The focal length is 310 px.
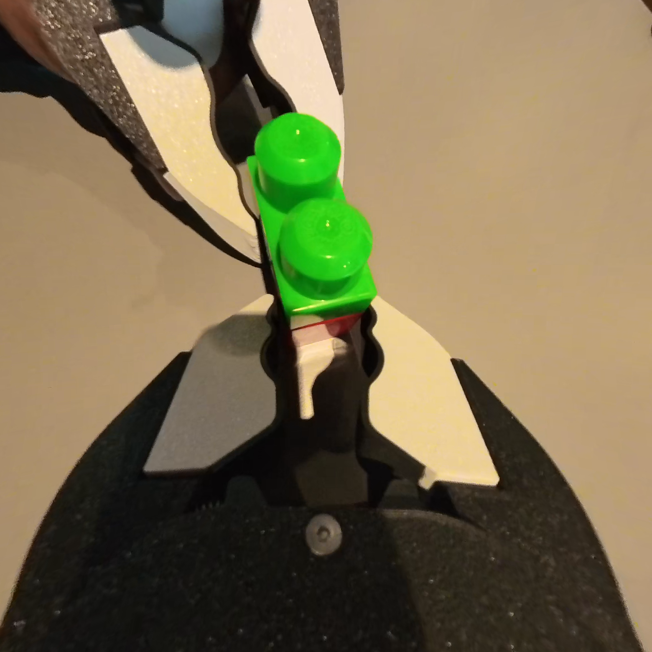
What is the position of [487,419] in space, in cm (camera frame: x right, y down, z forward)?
(3.7, 2.1, 7.3)

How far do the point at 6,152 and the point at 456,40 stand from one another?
29.5cm

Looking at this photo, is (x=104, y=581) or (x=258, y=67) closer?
(x=104, y=581)

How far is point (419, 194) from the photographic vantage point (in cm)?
18.3

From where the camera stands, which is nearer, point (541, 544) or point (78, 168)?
point (541, 544)

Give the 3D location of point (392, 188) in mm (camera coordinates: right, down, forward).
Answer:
(40, -83, 182)

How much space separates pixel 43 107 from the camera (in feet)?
0.566

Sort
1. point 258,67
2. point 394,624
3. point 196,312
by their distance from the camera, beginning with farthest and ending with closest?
point 196,312 → point 258,67 → point 394,624

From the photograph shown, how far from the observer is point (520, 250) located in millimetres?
179

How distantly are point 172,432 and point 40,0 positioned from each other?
130 mm

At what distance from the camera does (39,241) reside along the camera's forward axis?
0.154m

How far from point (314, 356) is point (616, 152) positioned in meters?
0.242

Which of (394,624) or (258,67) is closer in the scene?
(394,624)

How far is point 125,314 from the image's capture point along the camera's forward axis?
0.489 ft

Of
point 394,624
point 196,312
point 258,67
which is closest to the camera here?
point 394,624

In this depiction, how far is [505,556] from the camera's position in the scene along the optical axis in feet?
0.157

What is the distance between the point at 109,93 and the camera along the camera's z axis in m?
0.100

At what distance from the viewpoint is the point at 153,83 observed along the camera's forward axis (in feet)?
0.339

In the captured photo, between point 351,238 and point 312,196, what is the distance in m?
0.025

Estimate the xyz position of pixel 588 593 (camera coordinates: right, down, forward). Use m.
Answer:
(0.039, 0.040, 0.048)

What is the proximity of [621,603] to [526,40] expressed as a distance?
1.063ft

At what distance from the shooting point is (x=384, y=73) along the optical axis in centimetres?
20.3

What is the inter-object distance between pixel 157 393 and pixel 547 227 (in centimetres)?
21.8
